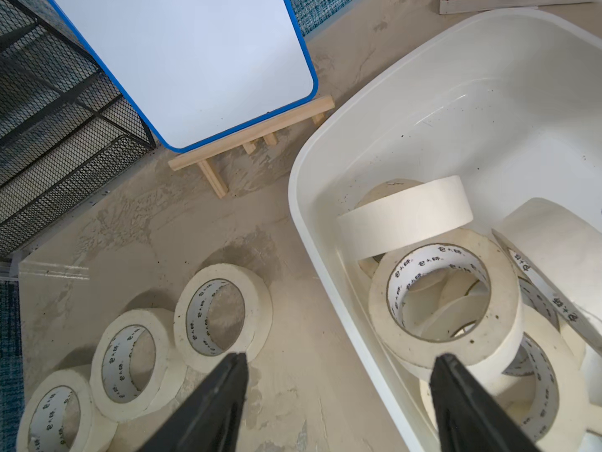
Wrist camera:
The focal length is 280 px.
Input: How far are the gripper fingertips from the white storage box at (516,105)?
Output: Estimated at 36.5 centimetres.
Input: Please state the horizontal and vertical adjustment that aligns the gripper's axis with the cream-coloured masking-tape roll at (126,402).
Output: You'd move 25.5 centimetres to the left and 25.2 centimetres down.
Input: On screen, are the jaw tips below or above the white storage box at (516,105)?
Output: In the picture, the jaw tips are below the white storage box at (516,105).
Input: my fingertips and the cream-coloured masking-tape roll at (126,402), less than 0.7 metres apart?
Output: Yes
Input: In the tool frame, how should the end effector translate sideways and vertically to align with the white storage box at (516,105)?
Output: The in-plane displacement from the gripper axis to the white storage box at (516,105) amounts to 21.3 centimetres to the right and 3.9 centimetres up.
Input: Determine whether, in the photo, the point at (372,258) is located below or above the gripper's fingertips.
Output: In the photo, the point at (372,258) is above the gripper's fingertips.
